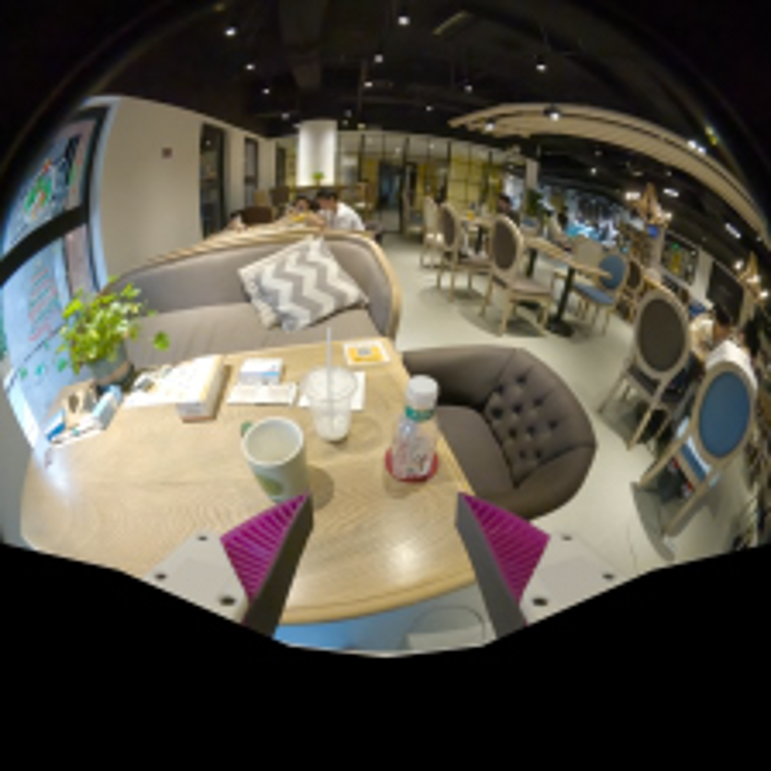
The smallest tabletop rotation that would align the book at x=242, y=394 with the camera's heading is 85°.
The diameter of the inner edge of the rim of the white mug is 3 inches.
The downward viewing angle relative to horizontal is 39°.
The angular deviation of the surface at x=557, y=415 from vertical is 29°.
